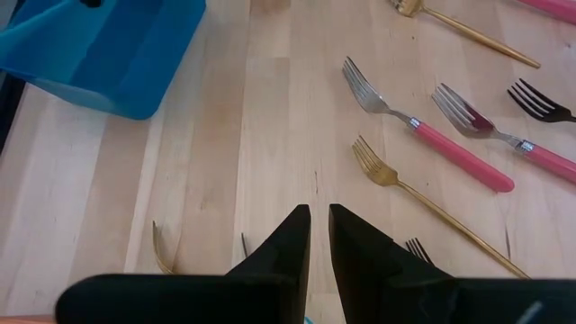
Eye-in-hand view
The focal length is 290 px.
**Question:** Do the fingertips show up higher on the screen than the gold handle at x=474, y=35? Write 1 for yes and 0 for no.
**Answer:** 0

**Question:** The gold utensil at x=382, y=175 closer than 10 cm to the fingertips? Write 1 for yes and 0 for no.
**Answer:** 0

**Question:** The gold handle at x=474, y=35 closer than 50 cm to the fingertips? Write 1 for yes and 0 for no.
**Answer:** 1

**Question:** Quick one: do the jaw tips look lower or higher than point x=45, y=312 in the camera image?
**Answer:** higher

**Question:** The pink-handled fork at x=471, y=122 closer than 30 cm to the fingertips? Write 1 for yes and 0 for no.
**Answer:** 1

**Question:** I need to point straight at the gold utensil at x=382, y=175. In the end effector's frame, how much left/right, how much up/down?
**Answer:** right 7.3 cm, then down 4.3 cm

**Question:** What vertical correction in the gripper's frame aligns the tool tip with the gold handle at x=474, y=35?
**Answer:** up 8.1 cm

